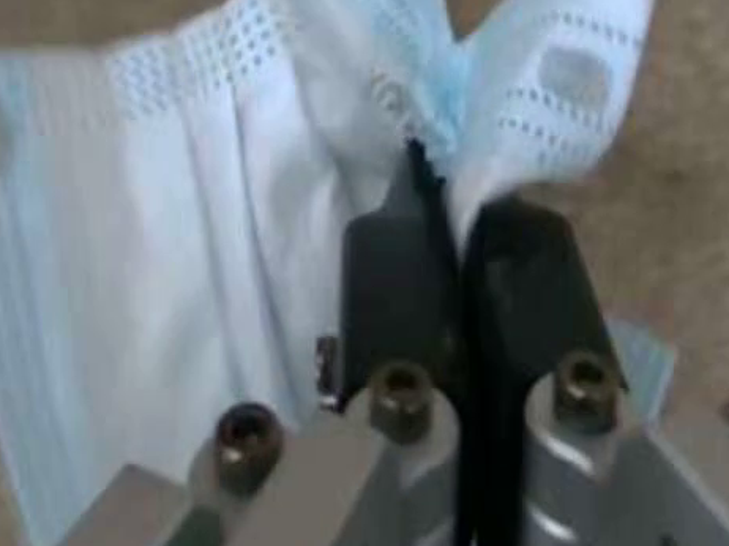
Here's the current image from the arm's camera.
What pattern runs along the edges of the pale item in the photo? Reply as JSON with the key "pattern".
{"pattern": "rows of small dots or dashes"}

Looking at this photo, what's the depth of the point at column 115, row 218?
13.1 cm

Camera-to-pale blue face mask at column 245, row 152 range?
13.0 cm

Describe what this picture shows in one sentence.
A gripper with black fingertips and grey metal links is at a crumpled pale blue and white disposable face mask lying on a brown surface.

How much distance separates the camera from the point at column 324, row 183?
13.1 cm

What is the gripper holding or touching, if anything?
a disposable face mask

